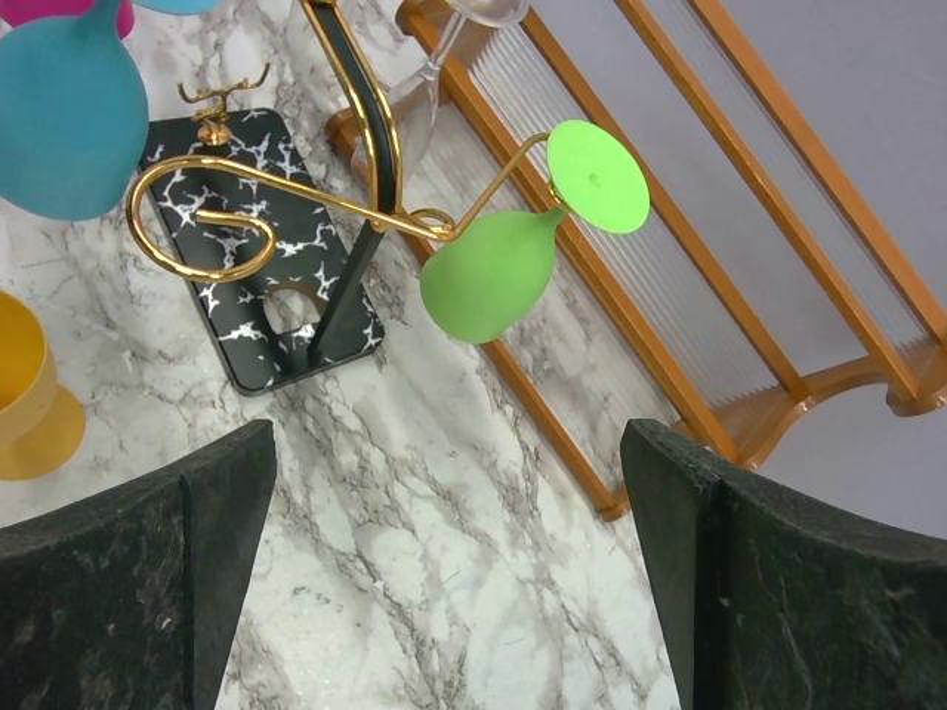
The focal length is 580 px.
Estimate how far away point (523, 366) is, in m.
0.622
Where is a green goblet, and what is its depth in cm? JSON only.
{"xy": [484, 280], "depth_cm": 40.0}
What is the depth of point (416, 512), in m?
0.523
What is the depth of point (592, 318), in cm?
68.3
